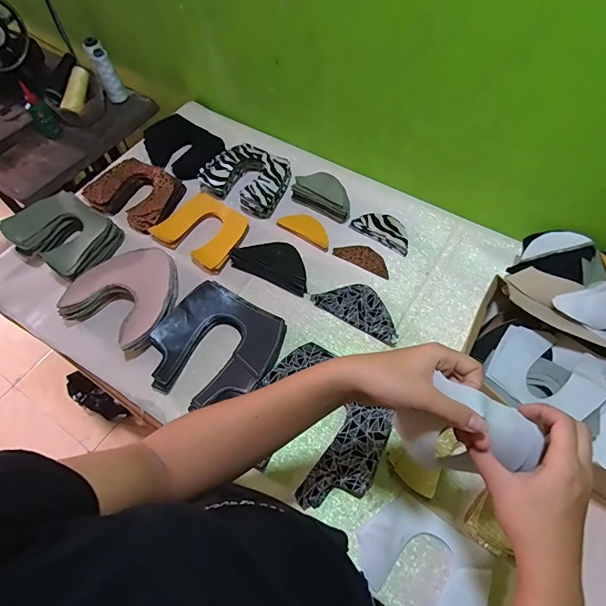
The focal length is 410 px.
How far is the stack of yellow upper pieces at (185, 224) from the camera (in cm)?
74.5
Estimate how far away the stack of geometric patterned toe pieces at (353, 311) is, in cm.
66.3
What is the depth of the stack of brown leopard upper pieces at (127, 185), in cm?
79.9
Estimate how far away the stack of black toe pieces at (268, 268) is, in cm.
70.7
